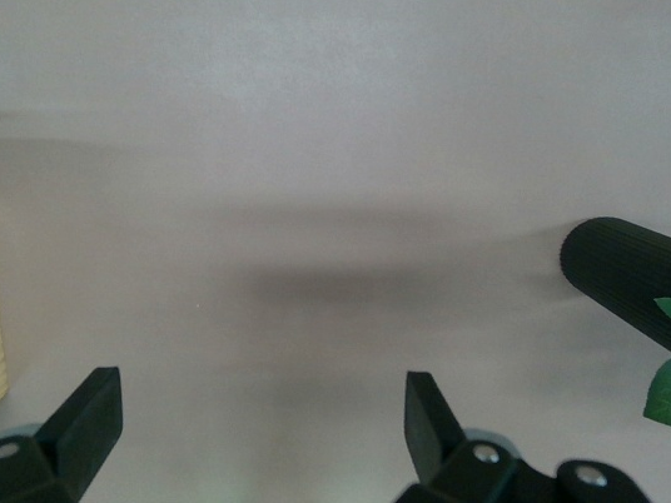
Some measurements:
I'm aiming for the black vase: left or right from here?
Right, judging by the image.
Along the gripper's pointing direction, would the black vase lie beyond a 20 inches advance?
nope
